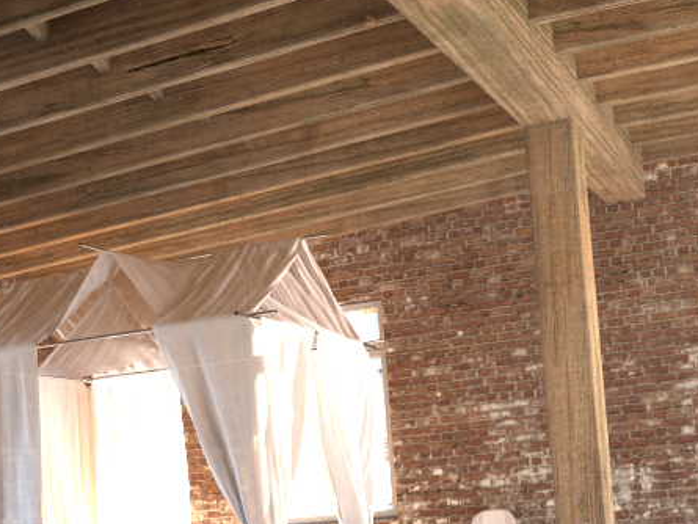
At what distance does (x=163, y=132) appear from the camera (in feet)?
29.0

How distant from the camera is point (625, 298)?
1062cm

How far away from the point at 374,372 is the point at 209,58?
14.8ft

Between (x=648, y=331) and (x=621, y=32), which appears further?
(x=648, y=331)

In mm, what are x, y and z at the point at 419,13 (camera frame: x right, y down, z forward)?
(303, -1087, 6381)

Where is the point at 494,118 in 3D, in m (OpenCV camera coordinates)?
(0.94, -0.92, 9.28)

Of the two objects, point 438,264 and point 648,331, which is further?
point 438,264

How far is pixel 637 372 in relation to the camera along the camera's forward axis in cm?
1049

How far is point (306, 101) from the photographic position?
8490 millimetres

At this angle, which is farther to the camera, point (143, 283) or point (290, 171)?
point (290, 171)

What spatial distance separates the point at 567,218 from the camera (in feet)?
26.8

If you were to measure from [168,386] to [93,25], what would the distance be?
11.9 ft

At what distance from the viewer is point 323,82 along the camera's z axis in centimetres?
786

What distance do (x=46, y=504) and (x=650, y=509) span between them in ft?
14.6

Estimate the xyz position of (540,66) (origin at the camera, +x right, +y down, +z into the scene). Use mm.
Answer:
(999, -1012, 7567)

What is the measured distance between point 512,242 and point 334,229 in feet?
4.87

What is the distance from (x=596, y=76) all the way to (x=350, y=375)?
2.39m

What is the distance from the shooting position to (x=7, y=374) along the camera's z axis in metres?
8.35

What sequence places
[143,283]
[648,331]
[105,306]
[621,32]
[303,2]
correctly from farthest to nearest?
[648,331] > [105,306] > [143,283] > [621,32] > [303,2]

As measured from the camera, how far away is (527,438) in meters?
10.7

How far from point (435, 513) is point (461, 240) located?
2178 millimetres

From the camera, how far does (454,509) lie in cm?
1085

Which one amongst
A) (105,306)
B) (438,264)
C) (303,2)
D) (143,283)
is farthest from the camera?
(438,264)
